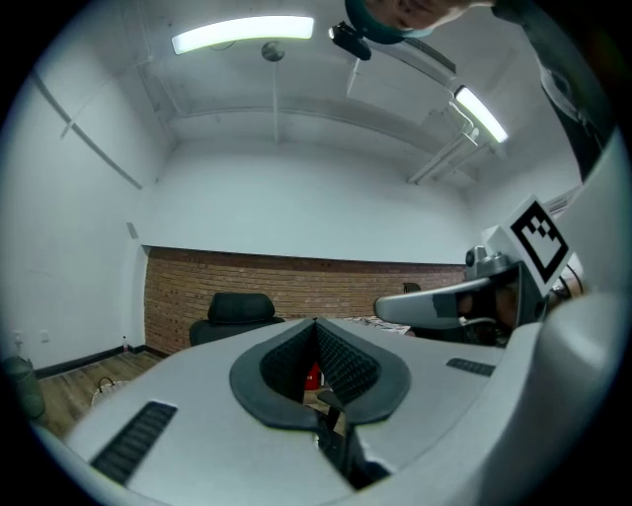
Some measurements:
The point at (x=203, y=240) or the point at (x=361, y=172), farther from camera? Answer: the point at (x=361, y=172)
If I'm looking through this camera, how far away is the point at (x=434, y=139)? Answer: 1.5 meters
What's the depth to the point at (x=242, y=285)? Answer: 1.5 meters
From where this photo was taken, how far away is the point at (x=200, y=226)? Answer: 1.3 meters
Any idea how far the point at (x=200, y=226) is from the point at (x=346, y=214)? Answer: 1.6 meters
